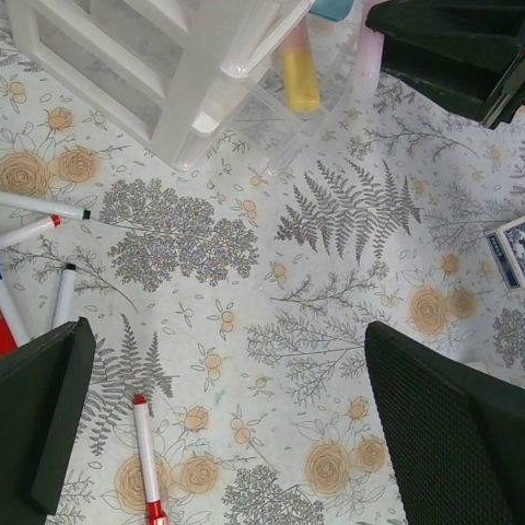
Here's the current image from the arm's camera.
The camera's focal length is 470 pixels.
Q1. Rotate the picture so its right edge becomes the top. Is the yellow highlighter at [303, 95] now above or below the red-capped pen at [142, 420]?
A. below
B. above
A1. B

Q2. Passing an item from the spot of the red-capped pen at [142, 420] to the spot of the yellow highlighter at [303, 95], which image direction does it move: left or right?
A. left
B. right
A2. B

